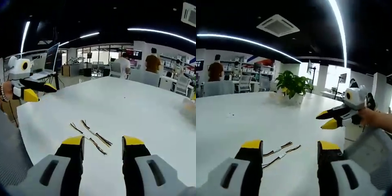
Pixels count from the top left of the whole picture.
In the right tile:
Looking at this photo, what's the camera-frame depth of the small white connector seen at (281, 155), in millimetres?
Approximately 237 mm.
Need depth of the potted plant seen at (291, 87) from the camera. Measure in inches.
It's 31.1 in away.
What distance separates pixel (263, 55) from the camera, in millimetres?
It's roughly 5510 mm from the lens.
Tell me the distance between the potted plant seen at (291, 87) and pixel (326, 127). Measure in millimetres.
About 588 mm.
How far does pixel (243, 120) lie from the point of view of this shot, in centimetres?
Somewhere near 40.3 cm.
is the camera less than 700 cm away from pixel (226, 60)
Yep.
